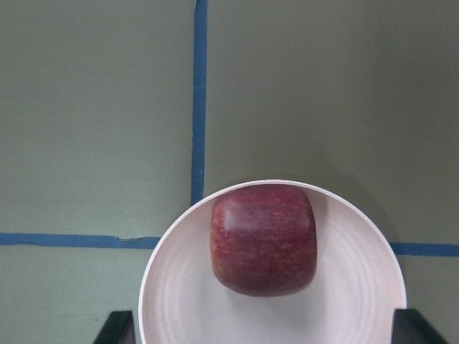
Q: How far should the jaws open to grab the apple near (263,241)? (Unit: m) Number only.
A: 0.065
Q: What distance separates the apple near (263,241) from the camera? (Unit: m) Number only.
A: 0.256
